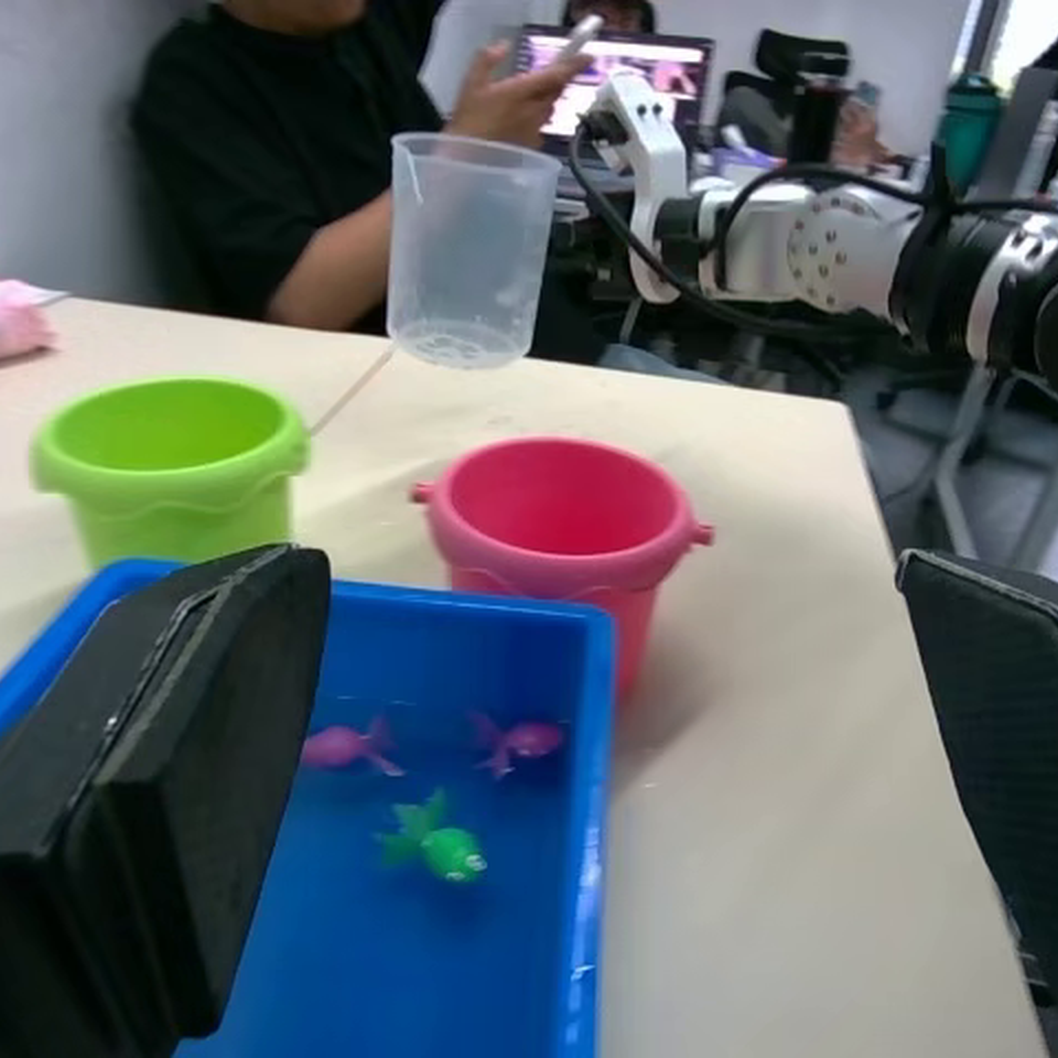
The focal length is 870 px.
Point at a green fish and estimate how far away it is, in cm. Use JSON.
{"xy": [452, 858], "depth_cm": 29.0}
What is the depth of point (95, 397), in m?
0.42
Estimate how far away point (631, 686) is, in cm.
39.5
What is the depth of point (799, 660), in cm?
42.4
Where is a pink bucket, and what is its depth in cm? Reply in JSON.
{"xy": [527, 497], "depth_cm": 43.6}
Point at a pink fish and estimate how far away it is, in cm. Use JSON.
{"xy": [336, 748], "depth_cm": 33.1}
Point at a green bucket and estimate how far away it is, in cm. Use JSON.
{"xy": [144, 494], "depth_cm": 35.8}
